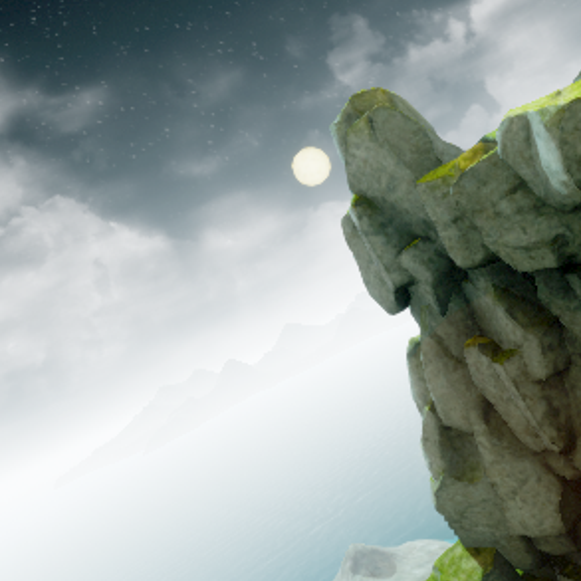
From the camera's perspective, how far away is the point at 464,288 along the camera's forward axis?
54.9ft

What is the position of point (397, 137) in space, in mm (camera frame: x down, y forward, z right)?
(-4141, 16985, 3014)

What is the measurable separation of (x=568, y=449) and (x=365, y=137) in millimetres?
9799

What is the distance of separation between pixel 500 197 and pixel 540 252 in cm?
144

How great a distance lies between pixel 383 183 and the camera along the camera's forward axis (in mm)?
17335

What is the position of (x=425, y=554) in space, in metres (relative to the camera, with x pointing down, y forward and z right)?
(26.03, 60.97, 13.66)

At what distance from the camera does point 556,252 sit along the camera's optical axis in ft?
41.1

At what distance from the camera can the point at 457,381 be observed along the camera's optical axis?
17.2 metres

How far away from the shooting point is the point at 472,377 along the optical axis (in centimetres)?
1653

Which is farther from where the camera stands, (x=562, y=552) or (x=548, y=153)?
(x=562, y=552)

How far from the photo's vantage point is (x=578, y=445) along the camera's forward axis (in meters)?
15.1

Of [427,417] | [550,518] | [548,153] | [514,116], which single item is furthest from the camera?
[427,417]

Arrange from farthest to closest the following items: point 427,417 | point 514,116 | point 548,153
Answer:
point 427,417 > point 514,116 > point 548,153

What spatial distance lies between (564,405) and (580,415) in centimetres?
45

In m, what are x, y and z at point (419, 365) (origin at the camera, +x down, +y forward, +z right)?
(2.24, 18.48, 3.95)

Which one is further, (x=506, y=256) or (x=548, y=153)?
(x=506, y=256)

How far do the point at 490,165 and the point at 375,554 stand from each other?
2216 inches

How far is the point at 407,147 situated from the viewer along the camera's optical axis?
55.4 ft

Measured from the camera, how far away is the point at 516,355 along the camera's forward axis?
588 inches

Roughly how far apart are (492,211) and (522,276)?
241cm

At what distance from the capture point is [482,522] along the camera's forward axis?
18.4 meters

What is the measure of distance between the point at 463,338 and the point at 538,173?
6466 mm
